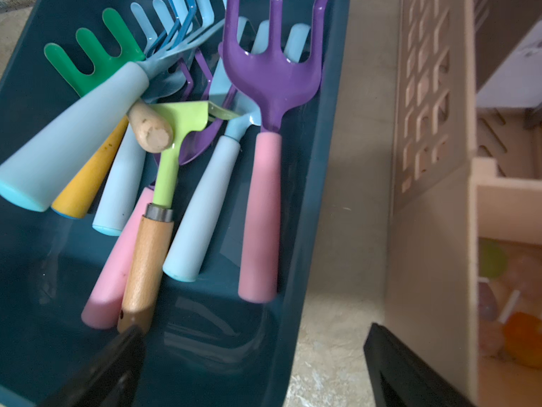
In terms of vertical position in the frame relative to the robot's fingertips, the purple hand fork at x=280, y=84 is further up.
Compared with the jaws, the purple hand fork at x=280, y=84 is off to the right.
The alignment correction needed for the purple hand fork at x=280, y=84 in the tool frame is 0.6 in right and 3.4 in up.
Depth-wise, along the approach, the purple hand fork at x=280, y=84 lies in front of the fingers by 5.2 in.
